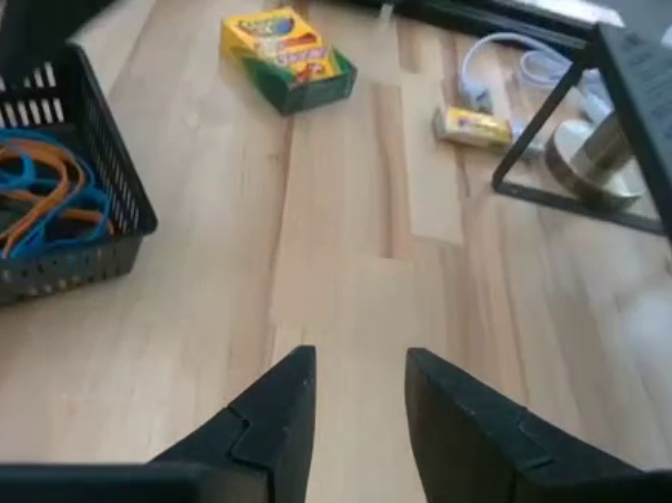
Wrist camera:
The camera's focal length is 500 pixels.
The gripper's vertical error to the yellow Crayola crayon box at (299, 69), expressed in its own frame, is 7 centimetres up.
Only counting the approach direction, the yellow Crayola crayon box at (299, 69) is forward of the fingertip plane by 33 centimetres.
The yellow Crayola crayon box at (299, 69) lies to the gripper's left.
